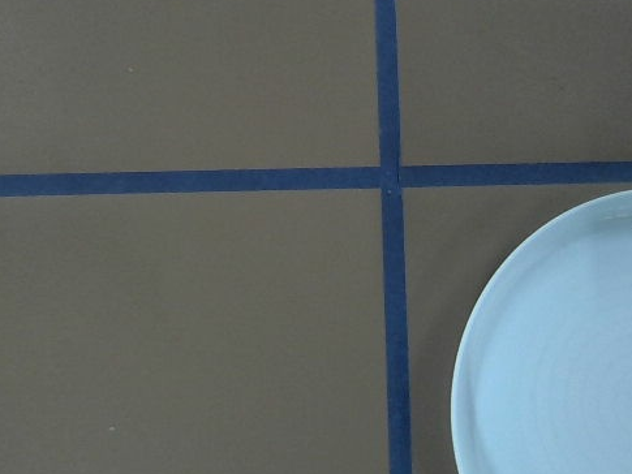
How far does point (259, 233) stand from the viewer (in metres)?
0.284

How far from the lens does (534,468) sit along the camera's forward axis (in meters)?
0.278

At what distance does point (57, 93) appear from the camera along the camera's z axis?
0.285 meters

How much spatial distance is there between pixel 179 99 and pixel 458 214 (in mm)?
142

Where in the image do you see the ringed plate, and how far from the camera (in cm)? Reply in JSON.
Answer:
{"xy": [600, 365], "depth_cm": 28.3}

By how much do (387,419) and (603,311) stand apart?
109 mm

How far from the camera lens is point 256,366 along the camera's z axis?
279 millimetres

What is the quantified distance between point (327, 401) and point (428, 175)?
4.50 inches

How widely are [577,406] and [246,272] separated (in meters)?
0.160

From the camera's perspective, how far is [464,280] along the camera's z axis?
0.287 m

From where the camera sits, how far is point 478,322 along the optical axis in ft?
0.902

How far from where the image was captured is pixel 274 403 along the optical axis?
27.8cm

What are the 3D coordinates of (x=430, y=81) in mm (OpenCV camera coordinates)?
(55, -74, 294)

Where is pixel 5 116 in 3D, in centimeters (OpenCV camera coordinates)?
(-14.7, -5.7, 28.3)

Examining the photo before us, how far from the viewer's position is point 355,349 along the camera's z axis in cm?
28.2
